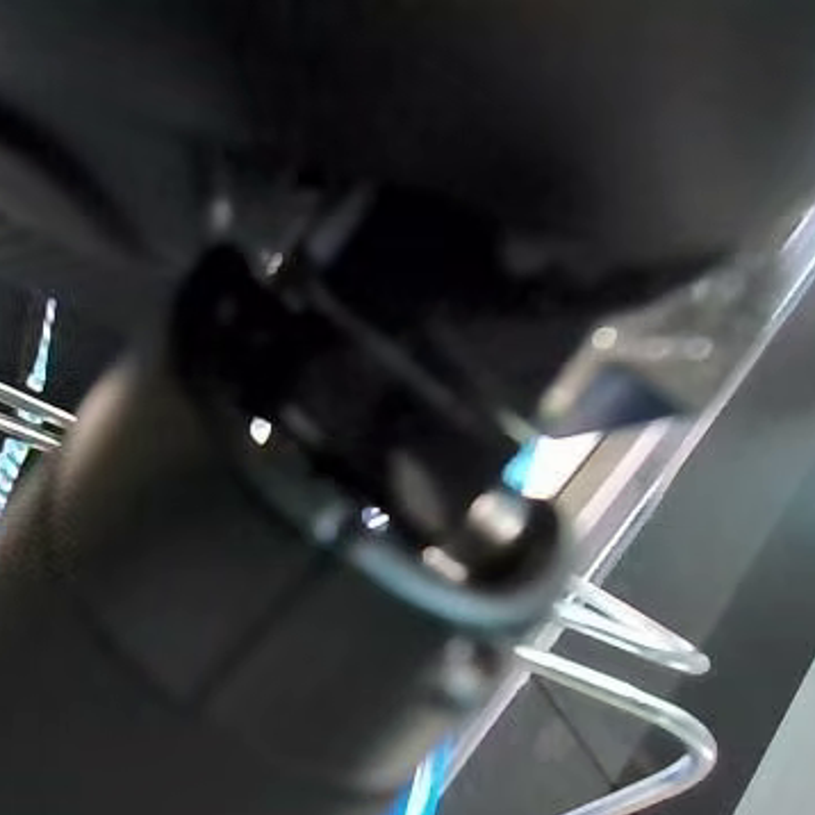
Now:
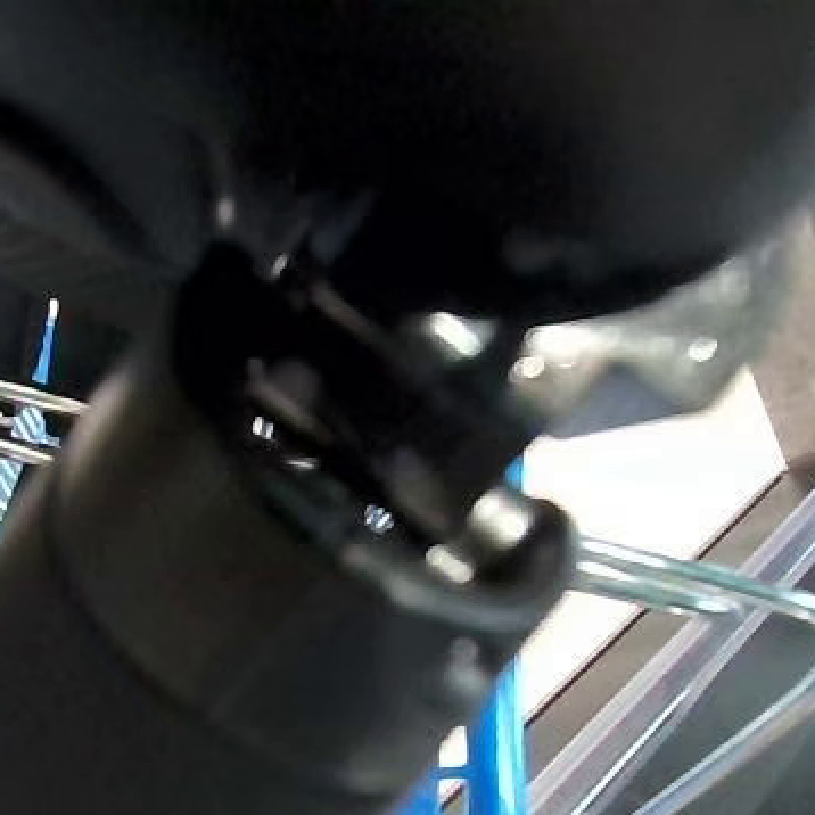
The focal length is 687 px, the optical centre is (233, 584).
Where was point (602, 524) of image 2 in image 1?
hidden
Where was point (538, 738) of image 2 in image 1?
hidden
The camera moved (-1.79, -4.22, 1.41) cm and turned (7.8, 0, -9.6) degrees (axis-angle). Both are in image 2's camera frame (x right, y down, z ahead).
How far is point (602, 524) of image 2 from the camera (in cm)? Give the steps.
Match in image 1: hidden, so can't triangulate
Depth by eye ≈ 76.9 cm
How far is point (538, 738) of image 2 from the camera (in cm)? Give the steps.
Match in image 1: hidden, so can't triangulate
Depth by eye ≈ 66.8 cm
